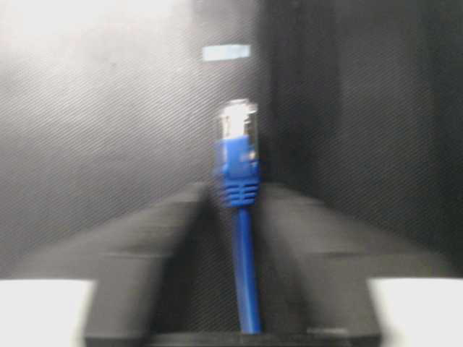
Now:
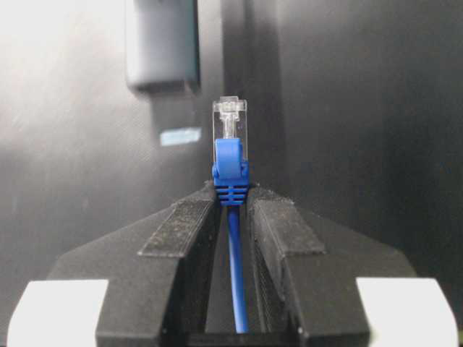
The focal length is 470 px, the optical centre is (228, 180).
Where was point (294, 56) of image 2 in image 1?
out of view
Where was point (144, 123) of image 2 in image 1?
[184, 34]
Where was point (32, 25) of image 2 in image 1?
out of view
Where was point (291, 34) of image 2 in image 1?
out of view
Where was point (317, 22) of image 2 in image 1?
out of view
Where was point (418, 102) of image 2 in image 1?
out of view
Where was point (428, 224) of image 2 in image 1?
out of view
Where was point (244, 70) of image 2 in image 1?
out of view
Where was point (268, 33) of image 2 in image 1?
out of view
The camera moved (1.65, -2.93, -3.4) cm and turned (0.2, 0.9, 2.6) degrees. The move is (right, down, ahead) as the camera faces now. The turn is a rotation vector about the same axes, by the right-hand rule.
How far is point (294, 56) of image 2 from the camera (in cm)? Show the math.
In image 1: out of view, so can't triangulate
Estimated depth: about 22.0 cm
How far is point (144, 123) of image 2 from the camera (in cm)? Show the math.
In image 1: (184, 34)
Lens distortion: small
Without the rotation = (184, 34) rotated by (-0.2, -0.9, -2.6) degrees = (170, 38)
Shift in y = 38 - 123 = -85 px
Pixels from centre = 38 - 180 = -142 px
Depth = (focal length * move down - pixels from centre * move ahead) / shift = (470 * (-2.93) - (-142) * (-3.4)) / (-85) = (-1377.1 - 482.8) / (-85) = -1859.9 / (-85) = 21.9 cm
